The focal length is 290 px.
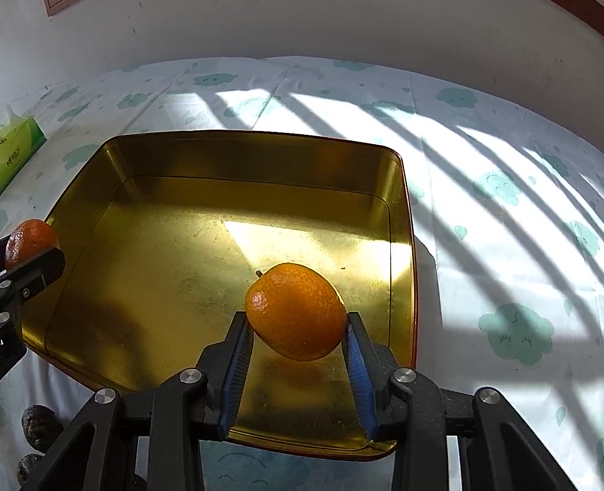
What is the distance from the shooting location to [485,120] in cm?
30.4

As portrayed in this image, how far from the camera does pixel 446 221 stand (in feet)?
0.685

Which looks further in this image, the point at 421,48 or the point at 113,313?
the point at 421,48

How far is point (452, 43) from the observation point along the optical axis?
0.388 m

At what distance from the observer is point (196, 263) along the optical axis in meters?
0.188

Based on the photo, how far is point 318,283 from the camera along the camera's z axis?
110mm

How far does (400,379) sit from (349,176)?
158 mm

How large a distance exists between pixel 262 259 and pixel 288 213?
4.2 centimetres

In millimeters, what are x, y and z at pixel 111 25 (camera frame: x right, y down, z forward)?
(-470, -546, 454)

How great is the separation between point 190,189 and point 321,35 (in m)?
0.431

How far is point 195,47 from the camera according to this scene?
0.503 meters

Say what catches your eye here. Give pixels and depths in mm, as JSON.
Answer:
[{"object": "smooth bright orange", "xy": [296, 317], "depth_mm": 102}]

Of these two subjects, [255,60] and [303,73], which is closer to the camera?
[303,73]

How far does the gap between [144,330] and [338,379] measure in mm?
120

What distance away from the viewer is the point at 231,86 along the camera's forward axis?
0.337 m

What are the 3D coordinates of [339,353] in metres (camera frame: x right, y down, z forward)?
(0.021, 0.060, 0.155)

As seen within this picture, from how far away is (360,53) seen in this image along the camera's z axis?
457 millimetres

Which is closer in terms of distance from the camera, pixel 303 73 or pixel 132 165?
pixel 132 165
